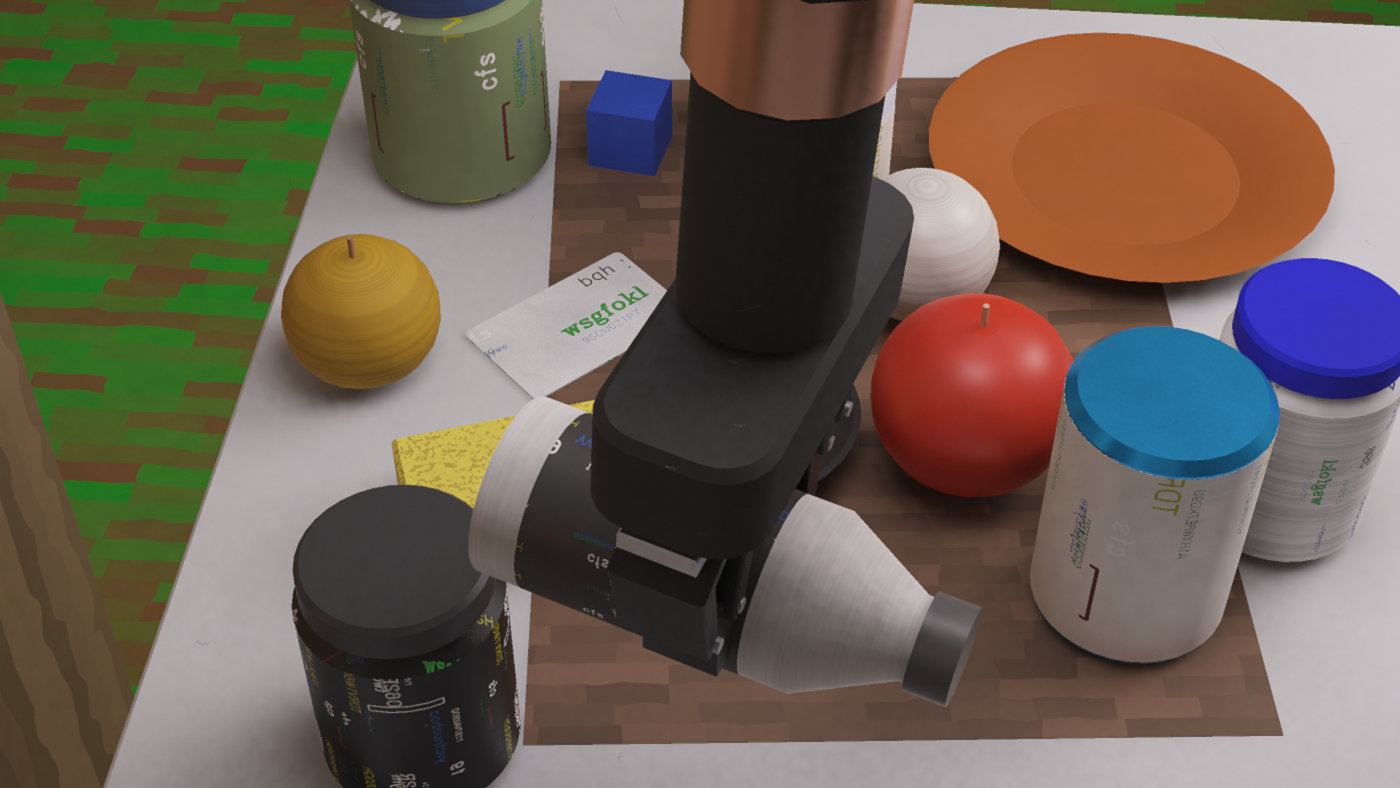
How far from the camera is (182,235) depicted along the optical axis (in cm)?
224.1

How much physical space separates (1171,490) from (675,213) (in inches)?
12.97

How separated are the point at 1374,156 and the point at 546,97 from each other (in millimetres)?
398

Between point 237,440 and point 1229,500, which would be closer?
point 1229,500

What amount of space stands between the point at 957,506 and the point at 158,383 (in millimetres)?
1437

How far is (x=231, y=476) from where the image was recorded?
81.3cm

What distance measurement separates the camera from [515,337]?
0.87 meters

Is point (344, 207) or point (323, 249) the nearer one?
point (323, 249)

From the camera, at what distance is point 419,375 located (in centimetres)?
85.5

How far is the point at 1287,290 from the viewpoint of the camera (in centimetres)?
73.6

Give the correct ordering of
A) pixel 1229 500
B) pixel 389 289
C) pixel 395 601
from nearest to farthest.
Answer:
pixel 395 601 → pixel 1229 500 → pixel 389 289

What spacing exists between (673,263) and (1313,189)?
29.7 centimetres

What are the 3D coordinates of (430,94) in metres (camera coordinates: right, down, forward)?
(-0.119, -0.132, 0.884)

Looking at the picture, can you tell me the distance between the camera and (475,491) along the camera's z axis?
0.76 metres

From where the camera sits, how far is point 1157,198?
3.060ft

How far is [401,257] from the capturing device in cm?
82.4

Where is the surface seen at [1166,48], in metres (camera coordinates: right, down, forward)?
(0.233, -0.172, 0.996)
